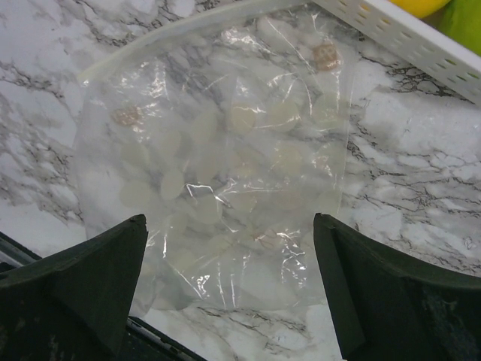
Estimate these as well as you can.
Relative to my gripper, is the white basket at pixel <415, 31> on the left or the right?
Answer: Right
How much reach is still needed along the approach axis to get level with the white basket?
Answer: 75 mm
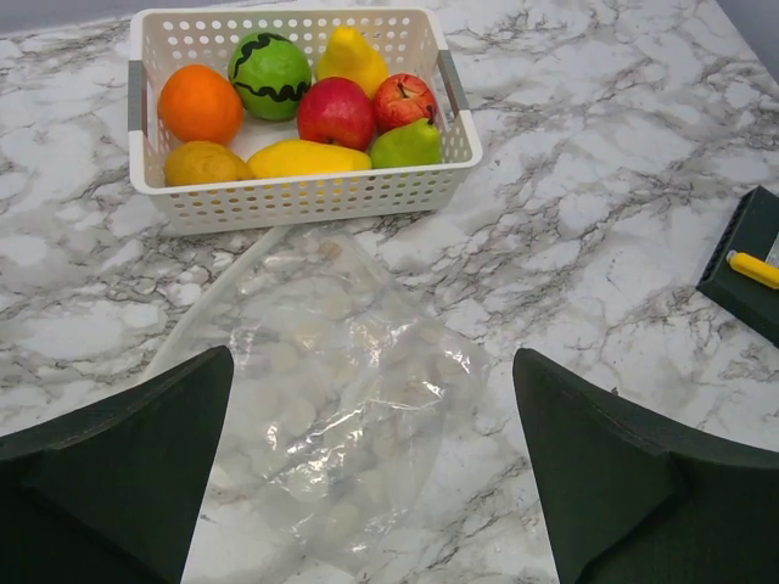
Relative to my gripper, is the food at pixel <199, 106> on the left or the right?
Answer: Left
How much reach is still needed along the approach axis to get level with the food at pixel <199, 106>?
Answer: 324 mm
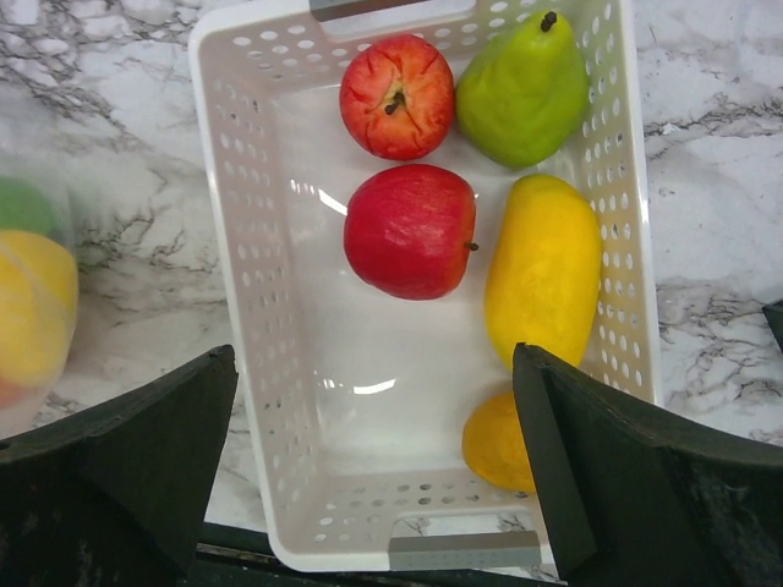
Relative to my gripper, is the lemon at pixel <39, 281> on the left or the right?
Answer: Left
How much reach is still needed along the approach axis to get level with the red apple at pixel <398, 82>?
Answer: 161 mm
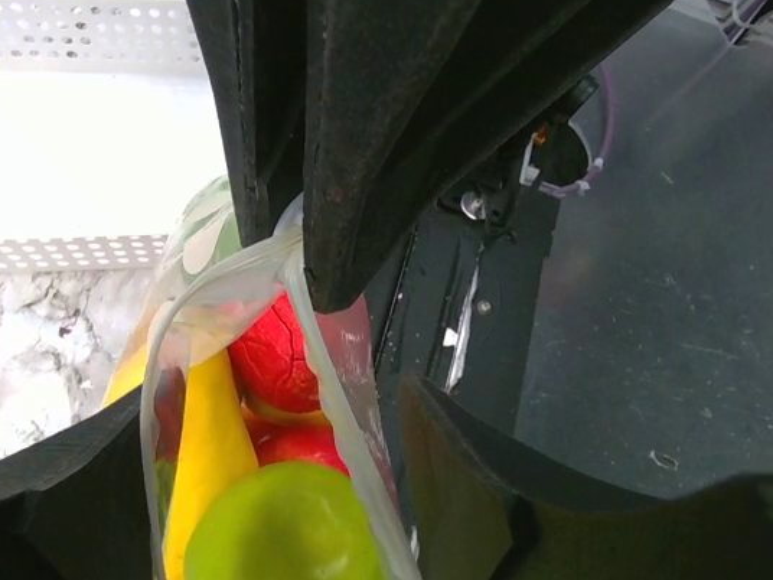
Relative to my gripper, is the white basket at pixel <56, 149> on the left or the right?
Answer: Left
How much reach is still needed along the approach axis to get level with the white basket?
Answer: 333 mm
